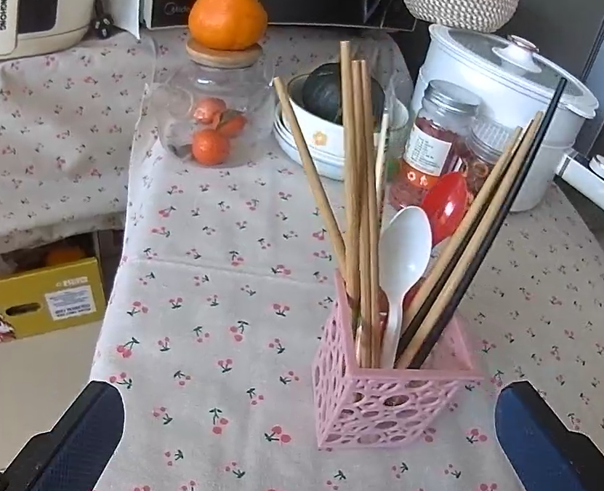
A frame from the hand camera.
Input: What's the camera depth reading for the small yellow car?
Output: This image doesn't seem to have a small yellow car in it.
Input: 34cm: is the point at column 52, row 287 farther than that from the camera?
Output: yes
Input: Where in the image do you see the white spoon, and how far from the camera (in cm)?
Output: column 404, row 246, 25.5cm
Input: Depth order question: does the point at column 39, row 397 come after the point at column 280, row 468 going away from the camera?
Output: yes
